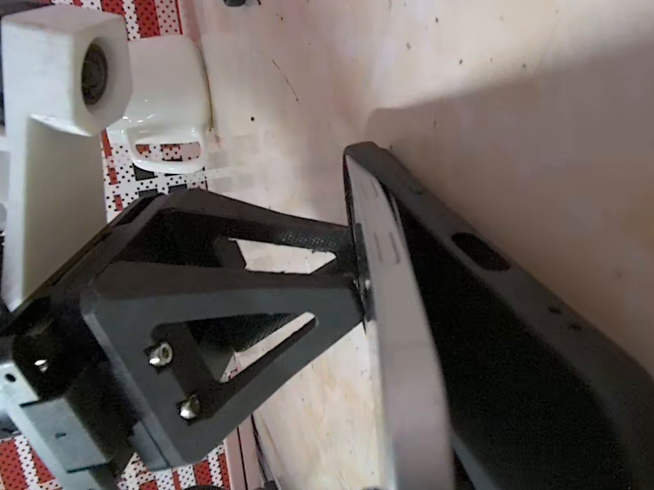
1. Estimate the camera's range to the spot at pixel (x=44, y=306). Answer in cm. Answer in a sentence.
The z-distance from the camera to the spot at pixel (x=44, y=306) is 19.2 cm.
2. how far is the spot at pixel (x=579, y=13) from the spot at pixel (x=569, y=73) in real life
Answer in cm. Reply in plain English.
Straight-line distance, the spot at pixel (x=569, y=73) to the spot at pixel (x=579, y=13): 1.0 cm.
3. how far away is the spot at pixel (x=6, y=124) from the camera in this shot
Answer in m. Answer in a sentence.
The spot at pixel (x=6, y=124) lies at roughly 0.176 m from the camera.
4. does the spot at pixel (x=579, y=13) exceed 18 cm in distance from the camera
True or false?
false
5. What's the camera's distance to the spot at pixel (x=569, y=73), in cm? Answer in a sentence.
The spot at pixel (x=569, y=73) sits 9.7 cm from the camera.
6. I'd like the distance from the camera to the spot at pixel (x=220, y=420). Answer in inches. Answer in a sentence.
Measured from the camera, the spot at pixel (x=220, y=420) is 7.9 in away.
